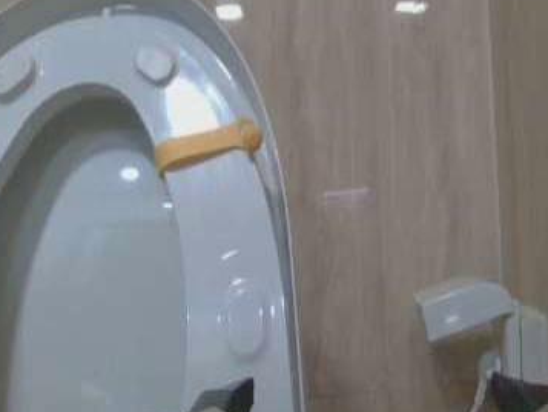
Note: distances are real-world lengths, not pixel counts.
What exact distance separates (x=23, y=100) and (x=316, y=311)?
1.369 ft

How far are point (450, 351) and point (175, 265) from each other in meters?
0.423

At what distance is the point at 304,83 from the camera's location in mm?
767

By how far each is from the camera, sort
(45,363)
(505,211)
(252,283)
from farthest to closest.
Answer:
1. (505,211)
2. (45,363)
3. (252,283)

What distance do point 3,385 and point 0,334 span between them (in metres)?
0.034

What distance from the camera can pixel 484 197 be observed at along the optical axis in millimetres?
713

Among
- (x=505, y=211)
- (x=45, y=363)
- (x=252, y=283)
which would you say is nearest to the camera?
(x=252, y=283)

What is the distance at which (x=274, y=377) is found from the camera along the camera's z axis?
372mm

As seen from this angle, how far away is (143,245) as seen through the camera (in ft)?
1.626

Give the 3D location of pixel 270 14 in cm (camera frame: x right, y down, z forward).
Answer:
(-0.1, -21.9, 78.4)

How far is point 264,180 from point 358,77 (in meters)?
0.358

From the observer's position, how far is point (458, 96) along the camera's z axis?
0.736 m

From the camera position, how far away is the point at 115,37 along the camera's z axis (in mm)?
519

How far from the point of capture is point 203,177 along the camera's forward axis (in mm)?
447

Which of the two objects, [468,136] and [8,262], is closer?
[8,262]

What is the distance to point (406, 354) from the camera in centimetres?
70.4

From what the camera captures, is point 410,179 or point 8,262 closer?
point 8,262

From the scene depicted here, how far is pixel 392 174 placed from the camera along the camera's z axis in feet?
2.412

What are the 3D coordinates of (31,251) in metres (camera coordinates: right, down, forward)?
(-0.223, 0.033, 0.505)

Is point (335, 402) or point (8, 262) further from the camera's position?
point (335, 402)

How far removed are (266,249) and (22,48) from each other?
29.4 centimetres

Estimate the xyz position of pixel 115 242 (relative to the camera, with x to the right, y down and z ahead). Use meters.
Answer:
(-0.147, 0.027, 0.501)

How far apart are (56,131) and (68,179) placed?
0.035 metres
